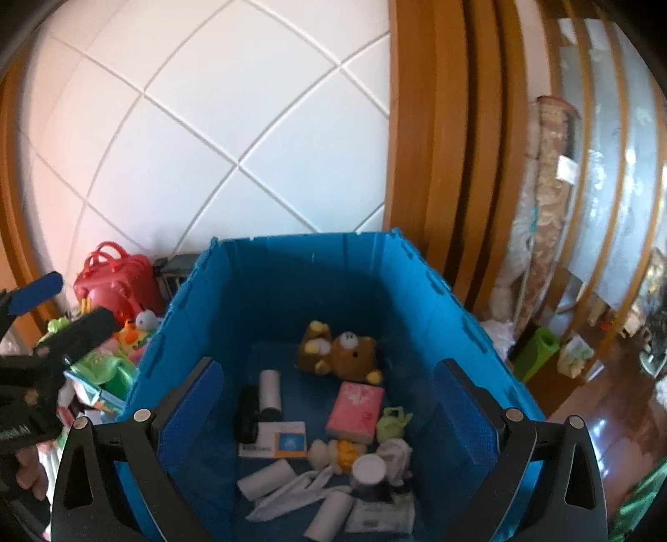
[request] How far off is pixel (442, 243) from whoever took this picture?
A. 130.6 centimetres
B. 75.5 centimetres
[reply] B. 75.5 centimetres
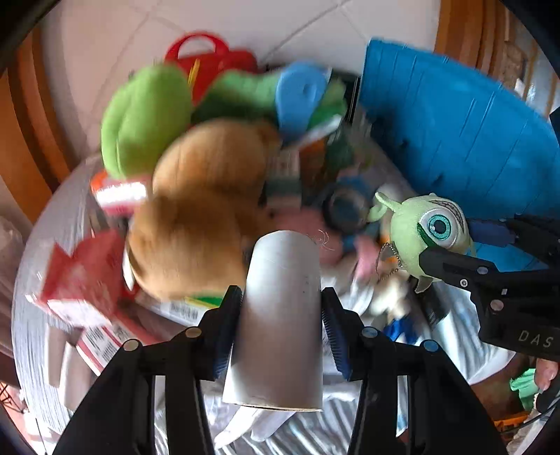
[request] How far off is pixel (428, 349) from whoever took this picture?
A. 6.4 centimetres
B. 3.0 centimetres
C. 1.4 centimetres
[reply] A. 6.4 centimetres
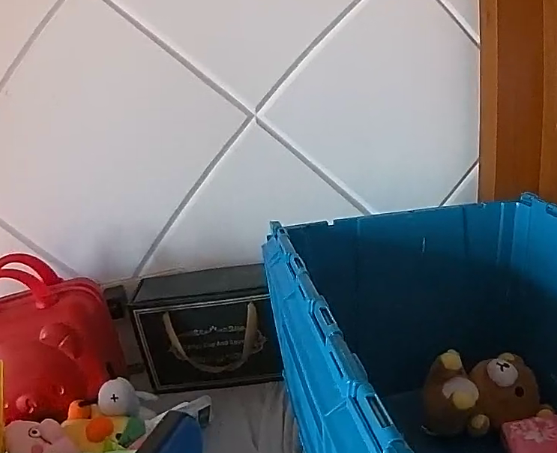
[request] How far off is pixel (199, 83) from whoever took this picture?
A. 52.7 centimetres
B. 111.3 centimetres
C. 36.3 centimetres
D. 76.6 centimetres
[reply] D. 76.6 centimetres
